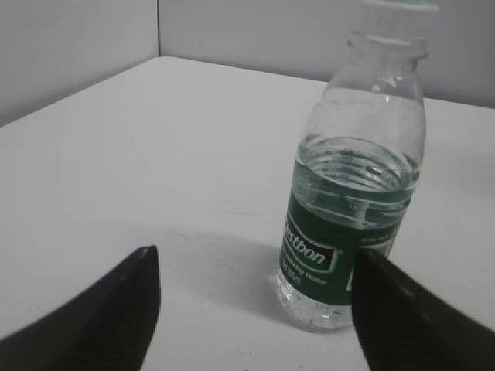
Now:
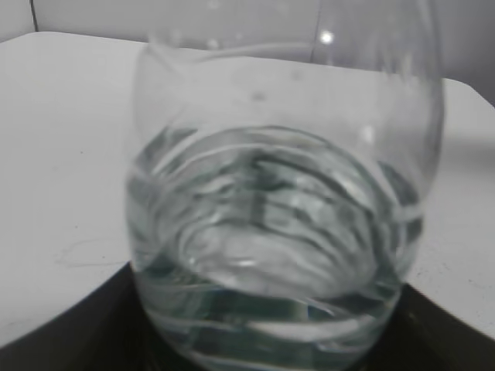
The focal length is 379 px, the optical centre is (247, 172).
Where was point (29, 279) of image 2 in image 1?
[201, 215]
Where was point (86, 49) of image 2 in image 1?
[199, 72]
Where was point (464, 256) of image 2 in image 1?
[473, 231]
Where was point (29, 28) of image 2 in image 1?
[154, 53]
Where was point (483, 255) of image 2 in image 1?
[487, 232]
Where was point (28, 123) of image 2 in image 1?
[174, 126]
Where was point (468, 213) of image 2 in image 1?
[483, 207]
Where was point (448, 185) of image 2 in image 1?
[474, 188]
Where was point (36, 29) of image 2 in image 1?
[159, 54]
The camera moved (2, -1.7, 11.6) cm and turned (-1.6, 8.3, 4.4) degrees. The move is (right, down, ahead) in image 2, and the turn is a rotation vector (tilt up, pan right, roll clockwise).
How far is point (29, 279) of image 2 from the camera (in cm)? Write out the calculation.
Same point in image 1: (201, 215)
Lens distortion: small
Without the rotation = (201, 215) rotated by (1.6, -8.3, -4.4) degrees = (147, 211)
Disparity in x = 147 - 29 = 118 px
Pixels from centre = 147 - 247 = -100 px
Depth = (focal length * move right - pixels from centre * move ahead) / disparity = (379 * 2 - (-100) * 11.6) / 118 = (758 - (-1160)) / 118 = 1918 / 118 = 16.3 cm
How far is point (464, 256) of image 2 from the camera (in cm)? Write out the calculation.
Same point in image 1: (473, 231)
Lens distortion: small
Without the rotation = (473, 231) rotated by (1.6, -8.3, -4.4) degrees = (407, 202)
Disparity in x = 407 - 464 = -57 px
Pixels from centre = 407 - 247 = 160 px
Depth = (focal length * move right - pixels from centre * move ahead) / disparity = (379 * 2 - 160 * 11.6) / (-57) = (758 - 1856) / (-57) = -1098 / (-57) = 19.3 cm
